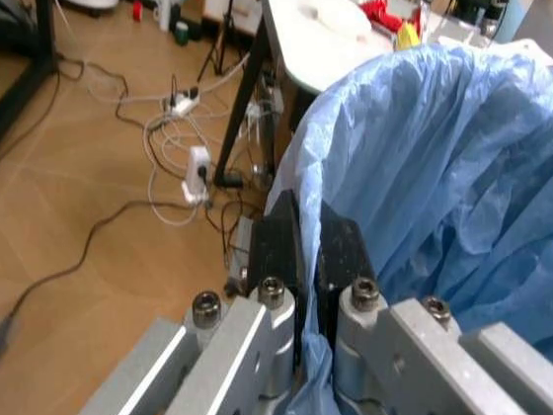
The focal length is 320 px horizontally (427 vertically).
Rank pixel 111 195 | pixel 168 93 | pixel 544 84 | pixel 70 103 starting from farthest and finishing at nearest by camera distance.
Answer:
pixel 168 93
pixel 70 103
pixel 111 195
pixel 544 84

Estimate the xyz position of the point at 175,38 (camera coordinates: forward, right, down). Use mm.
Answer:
(2187, -695, -874)

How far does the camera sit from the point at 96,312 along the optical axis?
2.978 ft

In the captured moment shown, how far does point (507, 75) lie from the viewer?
164 mm

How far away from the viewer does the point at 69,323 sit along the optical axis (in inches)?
34.06

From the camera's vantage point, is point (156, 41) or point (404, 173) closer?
point (404, 173)

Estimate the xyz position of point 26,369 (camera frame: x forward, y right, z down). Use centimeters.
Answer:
(77.1, -61.5, 29.8)

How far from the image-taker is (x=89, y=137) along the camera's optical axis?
133.1cm

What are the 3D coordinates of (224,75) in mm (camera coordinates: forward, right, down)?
(2070, -334, -642)

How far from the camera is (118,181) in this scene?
1239 mm

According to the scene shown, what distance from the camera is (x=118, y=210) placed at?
115.1 cm

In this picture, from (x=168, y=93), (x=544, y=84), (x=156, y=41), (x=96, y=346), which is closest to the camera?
(x=544, y=84)

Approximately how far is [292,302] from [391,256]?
0.152 meters

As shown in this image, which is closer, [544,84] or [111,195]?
[544,84]

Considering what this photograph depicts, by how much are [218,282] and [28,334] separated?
0.537 metres

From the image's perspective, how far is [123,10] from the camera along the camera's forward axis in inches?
86.66

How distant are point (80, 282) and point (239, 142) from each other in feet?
2.996

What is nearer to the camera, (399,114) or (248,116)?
(399,114)

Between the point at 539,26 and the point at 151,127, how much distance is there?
2.178 meters

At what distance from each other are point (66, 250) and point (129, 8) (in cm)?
175.0

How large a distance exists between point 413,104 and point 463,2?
1.292m

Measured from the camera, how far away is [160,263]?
1.077 meters

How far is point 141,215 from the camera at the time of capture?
3.846ft
